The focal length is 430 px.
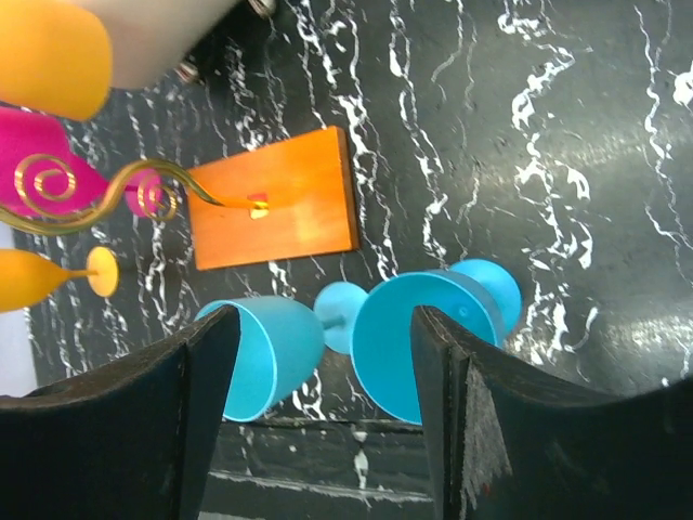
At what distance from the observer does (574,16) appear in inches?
12.77

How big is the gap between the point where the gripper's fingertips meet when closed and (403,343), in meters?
0.132

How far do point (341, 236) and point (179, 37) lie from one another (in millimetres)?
248

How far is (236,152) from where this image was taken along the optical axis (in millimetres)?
493

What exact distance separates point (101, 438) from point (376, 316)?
19.8 cm

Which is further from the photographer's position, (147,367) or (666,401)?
(147,367)

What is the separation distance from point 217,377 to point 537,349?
1.008ft

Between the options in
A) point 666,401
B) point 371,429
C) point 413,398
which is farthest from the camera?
point 371,429

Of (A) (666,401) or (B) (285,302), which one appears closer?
(A) (666,401)

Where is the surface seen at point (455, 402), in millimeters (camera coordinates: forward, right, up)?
(96, 24, -31)

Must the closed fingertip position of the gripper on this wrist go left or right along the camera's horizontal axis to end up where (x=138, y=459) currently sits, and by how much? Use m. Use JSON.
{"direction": "left", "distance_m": 0.028}

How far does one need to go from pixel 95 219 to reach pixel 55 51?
0.373ft

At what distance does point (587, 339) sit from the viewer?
33.6 cm

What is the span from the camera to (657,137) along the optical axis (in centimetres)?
30.5

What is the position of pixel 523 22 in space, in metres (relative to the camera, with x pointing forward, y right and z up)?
(0.341, 0.143, 0.196)

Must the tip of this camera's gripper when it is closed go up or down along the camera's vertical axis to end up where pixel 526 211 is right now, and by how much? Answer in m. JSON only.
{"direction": "up", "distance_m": 0.060}

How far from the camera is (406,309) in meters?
0.266

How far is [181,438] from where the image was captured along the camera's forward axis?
9.3 centimetres

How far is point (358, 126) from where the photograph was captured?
0.417 meters

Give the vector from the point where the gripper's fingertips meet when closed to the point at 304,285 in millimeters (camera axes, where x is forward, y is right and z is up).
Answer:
(311, -38, -6)

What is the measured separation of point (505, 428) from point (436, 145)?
13.58 inches

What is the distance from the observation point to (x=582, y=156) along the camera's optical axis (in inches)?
12.95

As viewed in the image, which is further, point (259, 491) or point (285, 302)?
point (259, 491)

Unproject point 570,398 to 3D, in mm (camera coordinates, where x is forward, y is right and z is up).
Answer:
(68, 36, -22)

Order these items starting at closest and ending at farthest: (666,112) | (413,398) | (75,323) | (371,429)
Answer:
1. (413,398)
2. (666,112)
3. (371,429)
4. (75,323)

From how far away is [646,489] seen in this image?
43 millimetres

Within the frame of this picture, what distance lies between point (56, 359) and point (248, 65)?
1.945 feet
